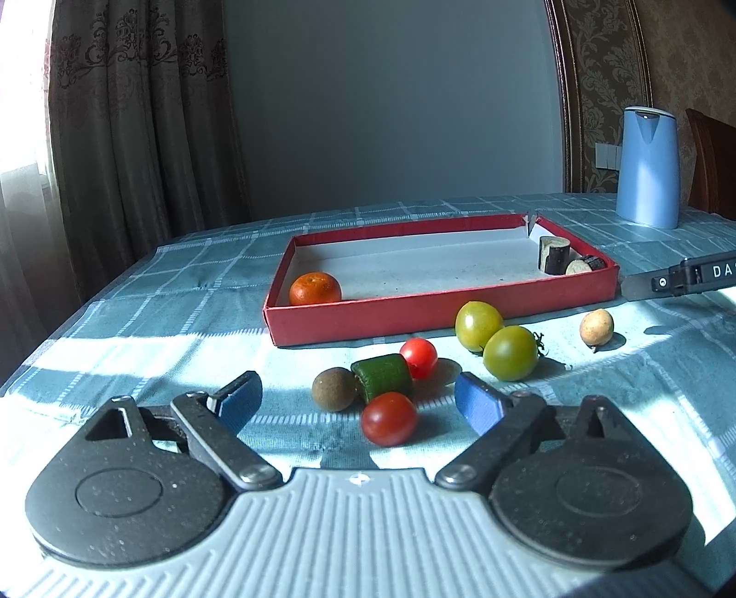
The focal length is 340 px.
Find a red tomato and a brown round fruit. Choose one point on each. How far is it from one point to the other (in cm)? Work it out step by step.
Red tomato: at (389, 420), depth: about 15.2 cm
Brown round fruit: at (333, 389), depth: about 18.3 cm
Gap in the image plane: about 2.9 cm
Depth gap = 18.3 - 15.2 = 3.1 cm
Straight-line distance = sqrt(gap in the image plane^2 + depth gap^2) = sqrt(2.9^2 + 3.1^2) = 4.2 cm
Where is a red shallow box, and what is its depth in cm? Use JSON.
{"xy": [405, 277], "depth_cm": 34.8}
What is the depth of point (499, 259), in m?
0.369
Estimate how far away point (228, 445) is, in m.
0.070
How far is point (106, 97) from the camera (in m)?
0.604
